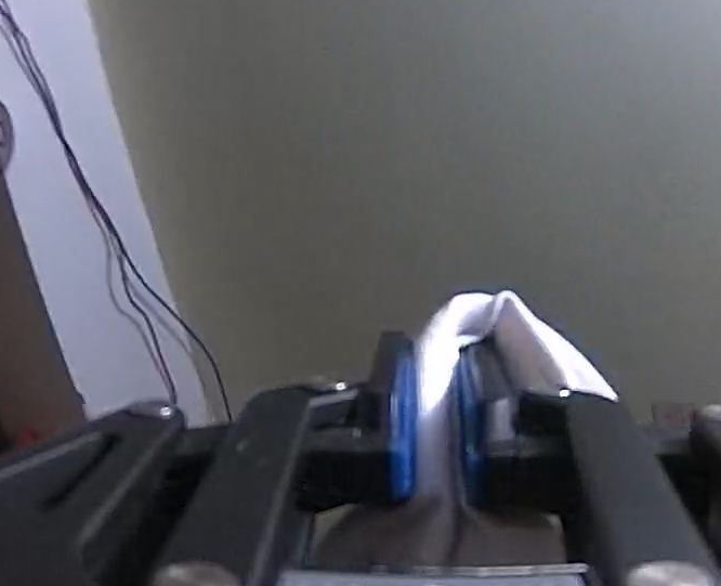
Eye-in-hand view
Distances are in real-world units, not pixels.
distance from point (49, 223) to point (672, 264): 0.691 m
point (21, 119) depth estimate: 0.882 m
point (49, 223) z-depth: 0.900 m
